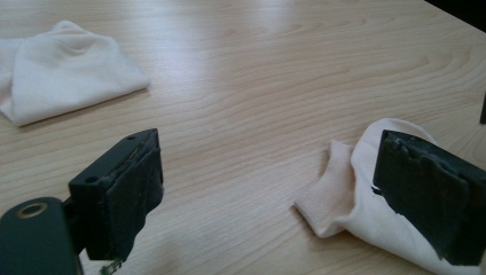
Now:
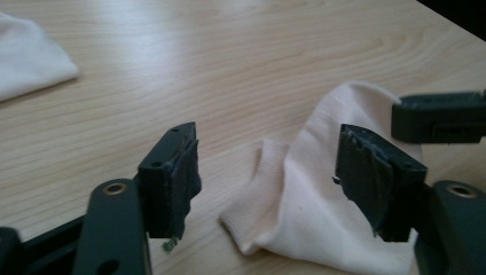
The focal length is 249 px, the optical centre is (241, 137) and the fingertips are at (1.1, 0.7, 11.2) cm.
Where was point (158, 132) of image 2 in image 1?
[223, 140]
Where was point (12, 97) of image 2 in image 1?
[95, 103]
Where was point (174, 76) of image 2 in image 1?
[231, 88]
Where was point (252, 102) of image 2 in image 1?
[306, 115]
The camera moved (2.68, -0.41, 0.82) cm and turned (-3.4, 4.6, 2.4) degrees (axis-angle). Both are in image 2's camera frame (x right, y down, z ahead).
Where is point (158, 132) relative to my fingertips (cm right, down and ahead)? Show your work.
Match in image 1: (223, 140)
Lens distortion: small
Corrected for the turn = (223, 140) rotated by (3.4, -4.6, -2.4) degrees = (203, 126)
Parallax in x = 203 - 158 = 45 px
Pixels from centre = 203 - 241 = -38 px
Depth = (focal length * move right - pixels from centre * move ahead) / parallax = (249 * 2.68 - (-38) * 0.82) / 45 = (667.32 - (-31.16)) / 45 = 698.48 / 45 = 15.5 cm
Right of the camera = (x - centre x) * depth / focal length = (158 - 241) * 15.5 / 249 = -5.2 cm
Down from the camera = (y - centre y) * depth / focal length = (132 - 137) * 15.5 / 249 = -0.3 cm
Offset = (right, down, depth) - fingertips = (-5.2, -0.3, 15.5) - (1.1, 0.7, 11.2) = (-6.3, -1.0, 4.3) cm
If I closed now, would that point be between the fingertips? no
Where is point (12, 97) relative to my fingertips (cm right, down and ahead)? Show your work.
Match in image 1: (95, 103)
Lens distortion: small
Corrected for the turn = (95, 103) rotated by (3.4, -4.6, -2.4) degrees = (63, 93)
Parallax in x = 63 - 12 = 51 px
Pixels from centre = 63 - 241 = -178 px
Depth = (focal length * move right - pixels from centre * move ahead) / parallax = (249 * 2.68 - (-178) * 0.82) / 51 = (667.32 - (-145.96)) / 51 = 813.28 / 51 = 15.9 cm
Right of the camera: about -14.8 cm
Down from the camera: about -2.5 cm
Offset = (right, down, depth) - fingertips = (-14.8, -2.5, 15.9) - (1.1, 0.7, 11.2) = (-15.9, -3.2, 4.7) cm
If I closed now, would that point be between the fingertips? no
